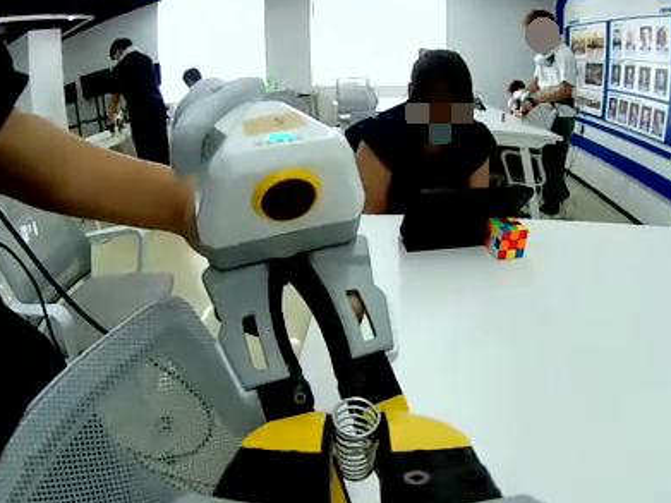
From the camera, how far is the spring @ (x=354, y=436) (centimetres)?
11.0 centimetres
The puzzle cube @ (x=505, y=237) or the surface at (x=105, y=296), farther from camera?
the surface at (x=105, y=296)
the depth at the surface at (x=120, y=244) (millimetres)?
2432 millimetres
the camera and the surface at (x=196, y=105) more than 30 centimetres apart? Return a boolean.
false
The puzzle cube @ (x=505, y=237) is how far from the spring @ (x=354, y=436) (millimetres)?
541 millimetres
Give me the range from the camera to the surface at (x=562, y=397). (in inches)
12.4 inches
